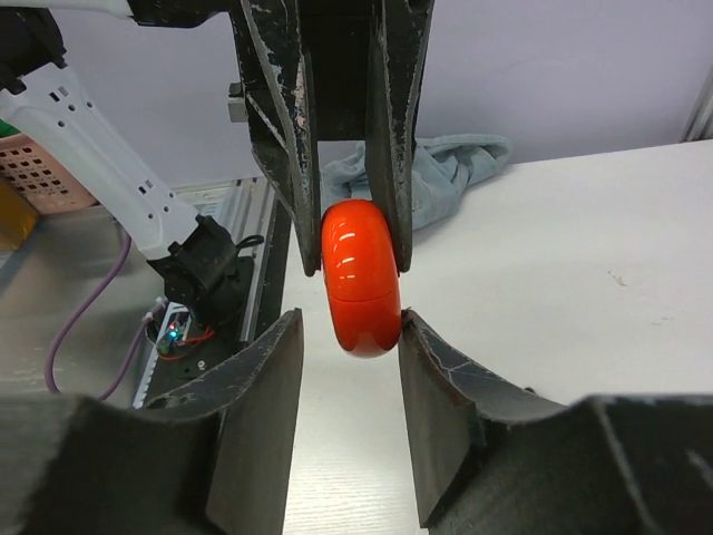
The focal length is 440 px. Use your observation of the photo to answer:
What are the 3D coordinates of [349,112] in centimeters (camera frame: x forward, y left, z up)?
(17.7, 0.3, 6.4)

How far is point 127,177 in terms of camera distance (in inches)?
16.55

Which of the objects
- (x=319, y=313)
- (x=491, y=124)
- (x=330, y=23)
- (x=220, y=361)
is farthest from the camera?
(x=491, y=124)

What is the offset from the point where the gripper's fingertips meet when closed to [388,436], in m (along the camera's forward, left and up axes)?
(0.297, -0.035, -0.156)

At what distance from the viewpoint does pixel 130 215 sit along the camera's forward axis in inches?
17.09

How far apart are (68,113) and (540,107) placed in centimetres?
65.3

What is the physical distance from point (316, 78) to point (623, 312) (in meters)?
0.485

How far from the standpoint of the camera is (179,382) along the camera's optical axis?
51.7 cm

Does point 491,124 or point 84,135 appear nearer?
point 84,135

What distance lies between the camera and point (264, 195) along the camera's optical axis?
0.763 m

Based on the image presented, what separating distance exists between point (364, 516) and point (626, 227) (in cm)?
49.9

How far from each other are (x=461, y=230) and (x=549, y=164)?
8.31 inches

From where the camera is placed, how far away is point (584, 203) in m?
0.634

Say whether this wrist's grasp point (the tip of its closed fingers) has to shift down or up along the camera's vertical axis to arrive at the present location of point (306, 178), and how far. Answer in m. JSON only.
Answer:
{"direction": "up", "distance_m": 0.043}

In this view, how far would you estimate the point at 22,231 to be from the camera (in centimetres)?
75.6

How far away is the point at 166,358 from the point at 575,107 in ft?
2.369

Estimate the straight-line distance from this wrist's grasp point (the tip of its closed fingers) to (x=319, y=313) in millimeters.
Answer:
425

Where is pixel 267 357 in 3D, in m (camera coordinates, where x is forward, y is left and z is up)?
(0.101, 0.020, -0.020)

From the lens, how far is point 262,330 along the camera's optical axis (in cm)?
57.5

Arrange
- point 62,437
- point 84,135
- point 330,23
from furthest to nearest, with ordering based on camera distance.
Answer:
point 84,135 → point 330,23 → point 62,437

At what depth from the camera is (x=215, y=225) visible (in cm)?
50.2

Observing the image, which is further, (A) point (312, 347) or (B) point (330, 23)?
(A) point (312, 347)

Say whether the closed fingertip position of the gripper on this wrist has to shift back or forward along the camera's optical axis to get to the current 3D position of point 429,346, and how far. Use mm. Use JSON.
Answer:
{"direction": "back", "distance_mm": 40}

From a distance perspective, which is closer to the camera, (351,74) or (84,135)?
(351,74)

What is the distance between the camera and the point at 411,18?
0.127 metres

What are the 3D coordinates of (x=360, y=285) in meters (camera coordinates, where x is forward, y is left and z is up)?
(0.116, -0.001, -0.004)

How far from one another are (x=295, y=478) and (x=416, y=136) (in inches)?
21.73
